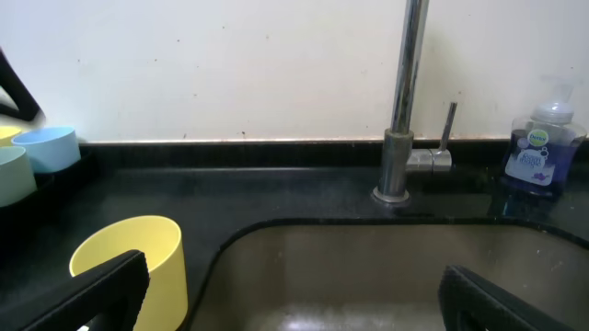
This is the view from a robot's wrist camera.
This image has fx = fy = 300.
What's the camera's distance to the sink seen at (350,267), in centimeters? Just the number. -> 39.2
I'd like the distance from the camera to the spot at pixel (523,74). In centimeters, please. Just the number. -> 49.3
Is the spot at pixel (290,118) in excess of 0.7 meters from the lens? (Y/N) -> N
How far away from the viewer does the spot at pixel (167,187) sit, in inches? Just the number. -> 19.6
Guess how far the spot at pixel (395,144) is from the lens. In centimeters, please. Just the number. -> 40.6
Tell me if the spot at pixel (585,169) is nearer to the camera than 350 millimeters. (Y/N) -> N
